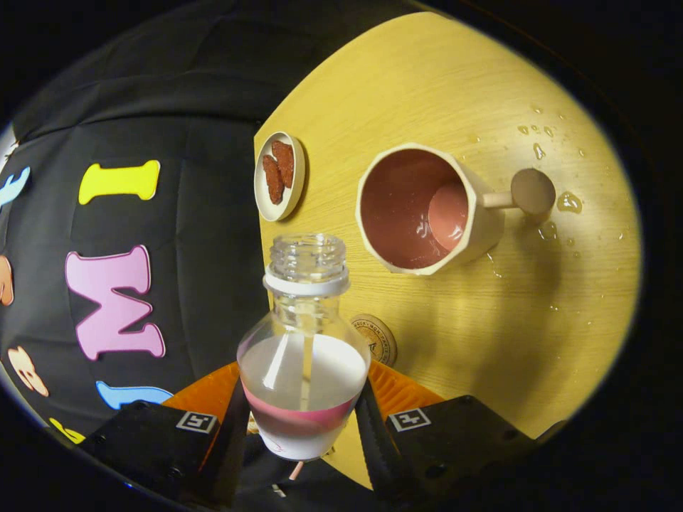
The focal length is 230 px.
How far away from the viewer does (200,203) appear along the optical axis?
0.617 meters

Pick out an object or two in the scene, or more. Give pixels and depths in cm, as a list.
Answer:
- cup (424, 210): 19.8 cm
- bottle (303, 355): 8.3 cm

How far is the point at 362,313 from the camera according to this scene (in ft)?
1.031

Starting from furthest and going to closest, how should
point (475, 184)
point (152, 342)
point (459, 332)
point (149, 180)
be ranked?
point (149, 180) > point (152, 342) > point (459, 332) > point (475, 184)

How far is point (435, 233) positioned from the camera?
202 millimetres

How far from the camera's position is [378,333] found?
28.1cm

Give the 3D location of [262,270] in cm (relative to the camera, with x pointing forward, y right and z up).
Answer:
(68.5, -24.2, -5.1)

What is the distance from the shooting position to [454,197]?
18.4 centimetres

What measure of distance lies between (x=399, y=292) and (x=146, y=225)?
69.4cm

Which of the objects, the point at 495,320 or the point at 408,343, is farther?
the point at 408,343

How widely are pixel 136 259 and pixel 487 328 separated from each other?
30.34 inches

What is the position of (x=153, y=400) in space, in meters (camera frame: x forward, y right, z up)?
(0.373, -0.527, -0.492)

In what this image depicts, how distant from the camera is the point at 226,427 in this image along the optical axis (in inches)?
2.22

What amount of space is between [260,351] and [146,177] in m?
0.806

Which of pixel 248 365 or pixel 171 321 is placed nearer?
pixel 248 365

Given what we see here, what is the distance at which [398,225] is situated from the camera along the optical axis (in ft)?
0.580

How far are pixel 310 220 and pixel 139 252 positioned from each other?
0.521 meters

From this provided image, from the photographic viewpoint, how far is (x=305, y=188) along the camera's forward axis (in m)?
0.395
